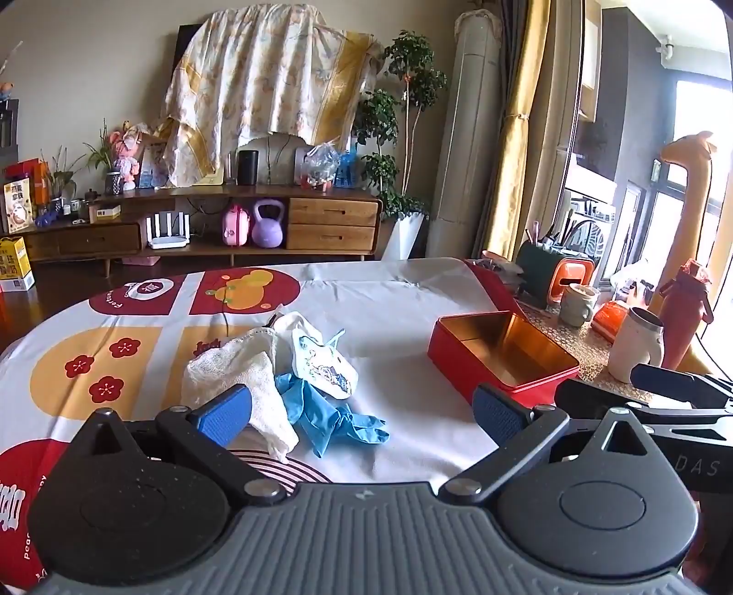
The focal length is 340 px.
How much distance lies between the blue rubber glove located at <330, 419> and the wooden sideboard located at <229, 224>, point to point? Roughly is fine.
155cm
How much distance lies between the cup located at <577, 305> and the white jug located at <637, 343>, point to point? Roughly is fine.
21cm
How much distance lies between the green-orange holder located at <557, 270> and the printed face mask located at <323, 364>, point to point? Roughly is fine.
58cm
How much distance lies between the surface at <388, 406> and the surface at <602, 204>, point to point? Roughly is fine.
230cm
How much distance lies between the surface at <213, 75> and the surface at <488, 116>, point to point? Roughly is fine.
151cm
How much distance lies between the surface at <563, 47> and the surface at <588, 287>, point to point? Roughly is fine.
158cm
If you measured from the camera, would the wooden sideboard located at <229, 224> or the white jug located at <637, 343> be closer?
the white jug
